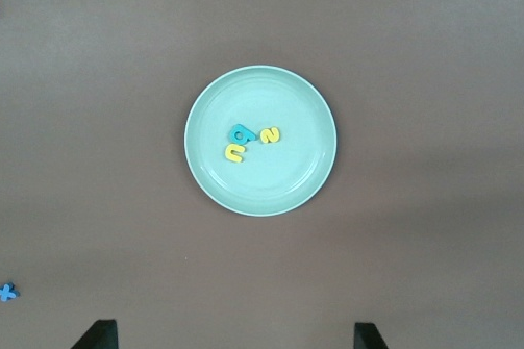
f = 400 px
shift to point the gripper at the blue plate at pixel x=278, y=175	Right 3 cm; up 3 cm
